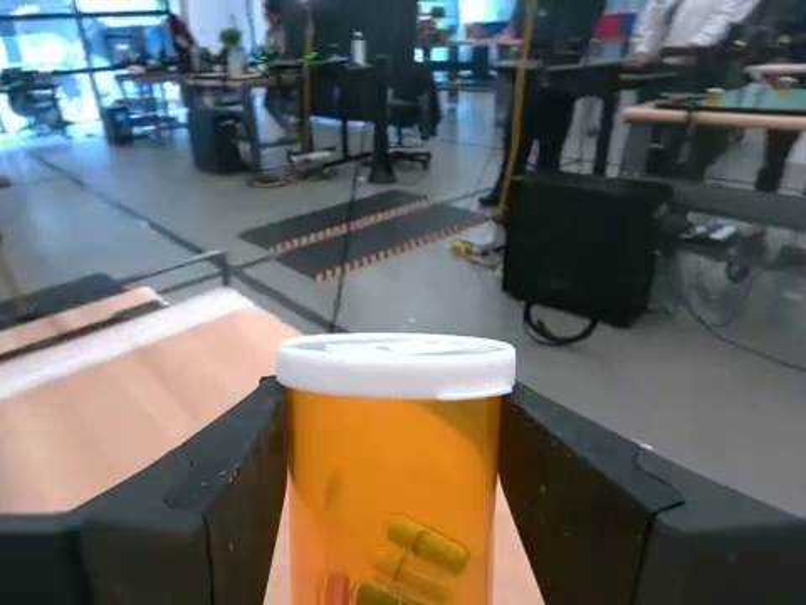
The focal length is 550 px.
Q1. What translation, sideways and vertical only, points the jaws at the white cap in centimetres?
A1. 0.5 cm left / 1.6 cm up

